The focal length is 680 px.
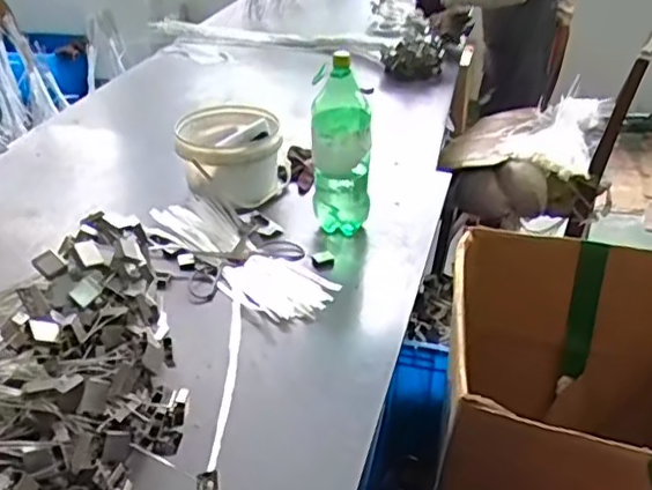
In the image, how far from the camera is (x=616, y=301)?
4.060 ft

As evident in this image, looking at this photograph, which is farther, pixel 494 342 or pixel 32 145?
pixel 32 145

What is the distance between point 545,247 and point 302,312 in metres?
0.456

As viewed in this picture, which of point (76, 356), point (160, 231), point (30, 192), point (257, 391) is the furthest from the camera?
point (30, 192)

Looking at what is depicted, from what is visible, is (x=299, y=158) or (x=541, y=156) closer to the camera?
(x=299, y=158)

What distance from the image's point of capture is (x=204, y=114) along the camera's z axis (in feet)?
4.688

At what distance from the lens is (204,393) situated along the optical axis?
90.9cm

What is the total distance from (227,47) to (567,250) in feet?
6.593

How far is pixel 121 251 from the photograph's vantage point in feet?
2.680

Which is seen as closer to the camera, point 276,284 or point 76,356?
point 76,356

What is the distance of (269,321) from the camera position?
40.89 inches

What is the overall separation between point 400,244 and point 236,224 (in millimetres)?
311

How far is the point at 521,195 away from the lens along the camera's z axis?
6.042 feet

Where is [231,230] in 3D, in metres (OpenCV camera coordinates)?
(-0.174, -0.027, 1.261)

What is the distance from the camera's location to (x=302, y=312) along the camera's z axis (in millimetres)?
1045

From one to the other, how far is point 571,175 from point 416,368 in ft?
2.448

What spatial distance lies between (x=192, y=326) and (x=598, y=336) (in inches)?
30.19

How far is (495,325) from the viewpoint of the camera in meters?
1.308

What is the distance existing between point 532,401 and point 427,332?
1.068 ft

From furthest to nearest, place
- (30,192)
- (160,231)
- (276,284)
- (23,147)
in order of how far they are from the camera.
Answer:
1. (23,147)
2. (30,192)
3. (160,231)
4. (276,284)

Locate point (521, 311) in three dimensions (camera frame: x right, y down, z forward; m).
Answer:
(0.368, 0.125, 1.280)

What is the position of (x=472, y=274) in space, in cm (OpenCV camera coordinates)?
(26.8, 5.4, 124.8)

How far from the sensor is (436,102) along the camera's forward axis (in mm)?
2170
